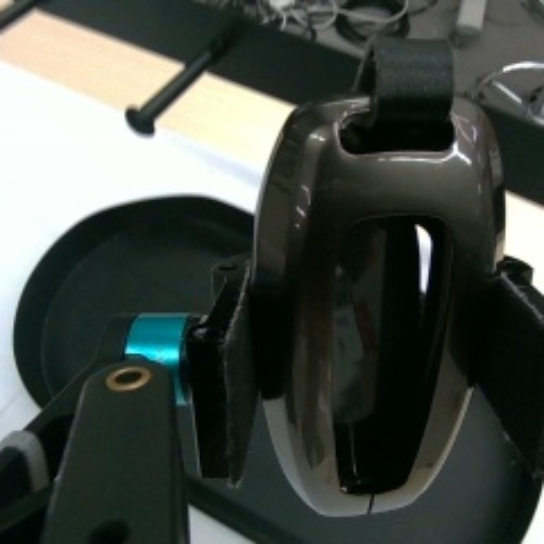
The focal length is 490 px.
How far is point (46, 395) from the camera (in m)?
0.27
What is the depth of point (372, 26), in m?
1.44
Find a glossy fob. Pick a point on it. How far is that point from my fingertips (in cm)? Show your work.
Where the fingertips would meet: pixel (353, 300), depth ≈ 11.2 cm
Glossy fob: pixel (379, 218), depth ≈ 8.5 cm
Ahead = object depth − fingertip depth = 8.5 − 11.2 = -2.7 cm
Right of the fingertips ≈ 0.2 cm
Down from the fingertips ≈ -1.6 cm
Total distance = √(ahead² + right² + down²) = √((-2.7)² + 0.2² + (-1.6)²) = 3.1 cm
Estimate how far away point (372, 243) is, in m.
0.09
